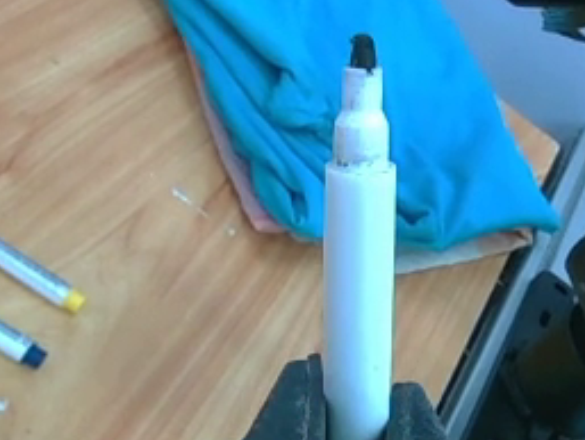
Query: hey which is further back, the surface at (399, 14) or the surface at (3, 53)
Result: surface at (399, 14)
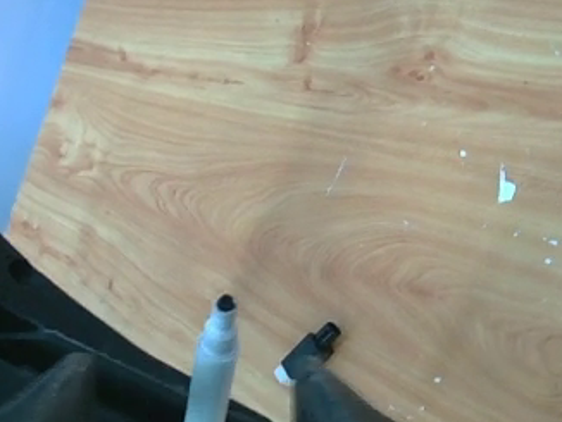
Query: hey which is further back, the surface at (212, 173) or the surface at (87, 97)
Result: surface at (87, 97)
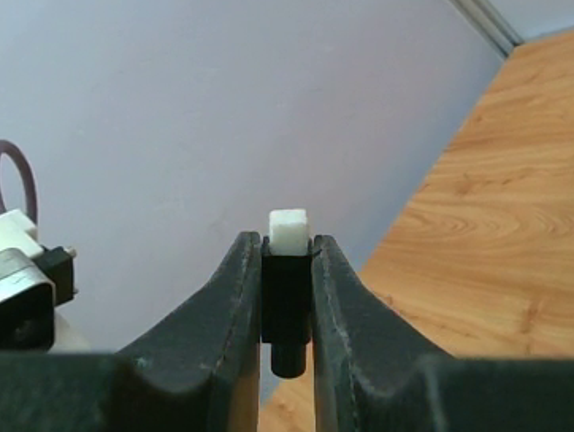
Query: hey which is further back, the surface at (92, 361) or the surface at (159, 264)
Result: surface at (159, 264)
